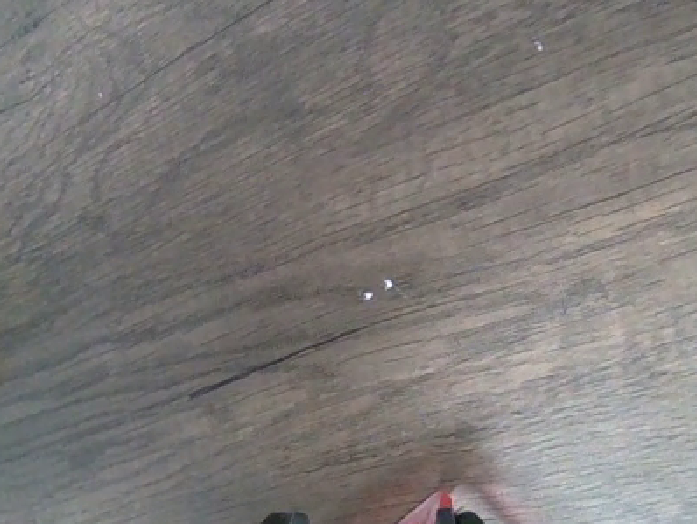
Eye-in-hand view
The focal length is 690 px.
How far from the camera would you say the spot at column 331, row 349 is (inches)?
About 9 in
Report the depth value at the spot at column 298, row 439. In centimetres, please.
About 23 cm
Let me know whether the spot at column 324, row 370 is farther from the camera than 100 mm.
Yes
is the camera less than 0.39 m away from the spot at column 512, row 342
Yes
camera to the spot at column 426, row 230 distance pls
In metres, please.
About 0.21 m
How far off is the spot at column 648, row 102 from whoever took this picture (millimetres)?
About 183 mm
